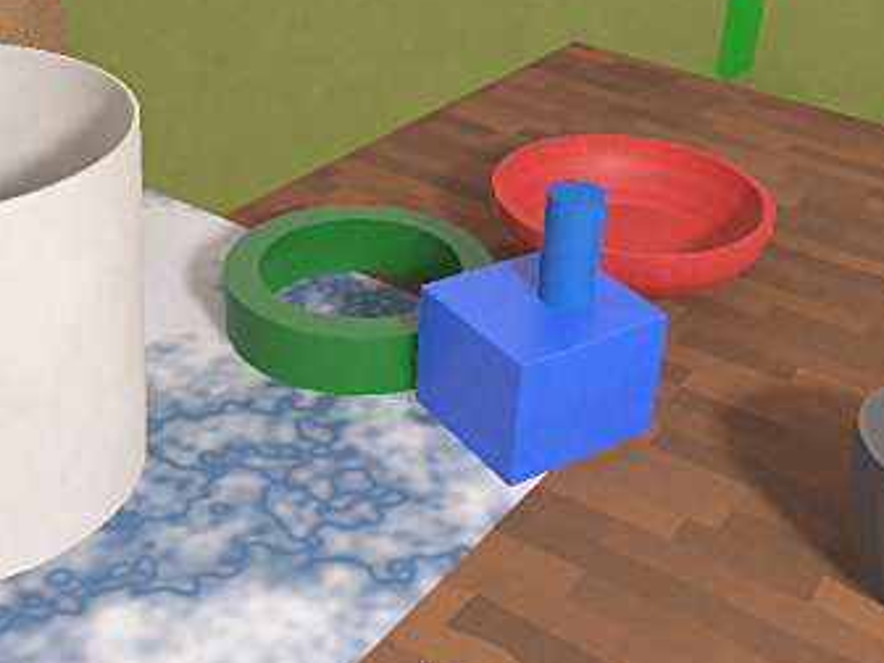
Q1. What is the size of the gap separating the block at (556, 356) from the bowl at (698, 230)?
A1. 2.4 cm.

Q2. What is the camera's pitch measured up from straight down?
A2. 58°.

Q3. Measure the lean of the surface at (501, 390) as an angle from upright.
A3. 0°.

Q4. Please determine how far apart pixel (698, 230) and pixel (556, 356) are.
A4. 18.9 cm.

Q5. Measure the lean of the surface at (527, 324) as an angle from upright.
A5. 90°.

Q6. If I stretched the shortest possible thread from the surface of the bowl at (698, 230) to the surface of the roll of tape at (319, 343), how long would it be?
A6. 1.5 cm.

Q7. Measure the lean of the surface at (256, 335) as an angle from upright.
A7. 0°.

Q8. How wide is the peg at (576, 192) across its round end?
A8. 1.9 cm.

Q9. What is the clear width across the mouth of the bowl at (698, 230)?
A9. 11.1 cm.

